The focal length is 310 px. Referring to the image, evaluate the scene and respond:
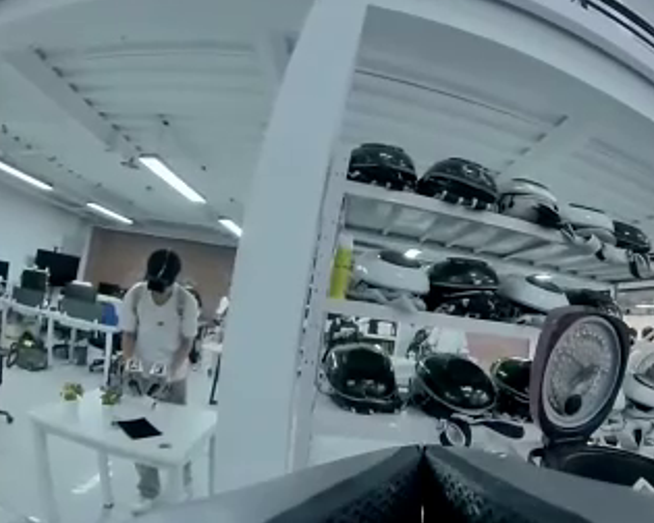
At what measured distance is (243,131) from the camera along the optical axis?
9.806ft

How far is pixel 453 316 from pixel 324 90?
93.8 cm

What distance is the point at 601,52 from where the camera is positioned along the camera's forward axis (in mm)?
1106

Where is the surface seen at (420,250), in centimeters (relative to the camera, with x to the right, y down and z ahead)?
(52.8, -7.2, 174.4)

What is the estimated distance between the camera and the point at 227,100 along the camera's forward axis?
2531 mm

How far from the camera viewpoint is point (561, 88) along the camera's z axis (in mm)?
1207

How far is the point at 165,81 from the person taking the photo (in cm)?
234.8

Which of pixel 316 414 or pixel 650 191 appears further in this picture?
pixel 650 191

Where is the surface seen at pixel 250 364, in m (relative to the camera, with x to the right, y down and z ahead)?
(-0.245, 0.310, 0.959)

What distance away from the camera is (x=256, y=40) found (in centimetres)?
160.3

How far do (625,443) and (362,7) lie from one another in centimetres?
226.9

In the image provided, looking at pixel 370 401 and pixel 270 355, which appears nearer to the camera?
pixel 270 355

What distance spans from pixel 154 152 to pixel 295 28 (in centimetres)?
300.4

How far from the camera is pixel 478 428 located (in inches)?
38.86

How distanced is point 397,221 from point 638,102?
150.0 centimetres

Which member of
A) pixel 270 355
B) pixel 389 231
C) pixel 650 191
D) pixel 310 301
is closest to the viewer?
pixel 270 355

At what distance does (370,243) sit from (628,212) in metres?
3.145

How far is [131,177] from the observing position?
181.93 inches

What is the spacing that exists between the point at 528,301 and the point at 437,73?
1514mm

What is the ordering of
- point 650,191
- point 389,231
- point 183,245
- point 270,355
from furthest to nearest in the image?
point 183,245 → point 650,191 → point 389,231 → point 270,355

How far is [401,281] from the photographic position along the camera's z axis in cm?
110.8

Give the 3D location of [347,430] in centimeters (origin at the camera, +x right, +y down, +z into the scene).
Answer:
(5.1, 59.6, 102.1)

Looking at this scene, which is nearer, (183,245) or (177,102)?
(177,102)
